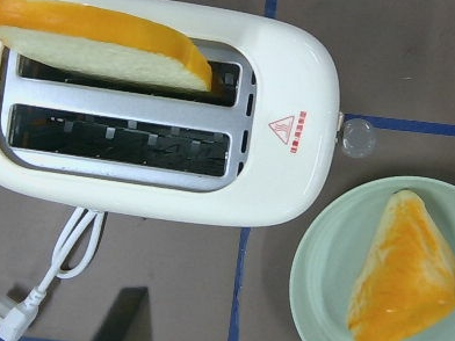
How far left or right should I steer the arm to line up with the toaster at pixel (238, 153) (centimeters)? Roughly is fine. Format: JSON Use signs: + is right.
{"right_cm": -3}
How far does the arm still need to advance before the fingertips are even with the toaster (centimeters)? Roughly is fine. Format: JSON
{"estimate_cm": 16}
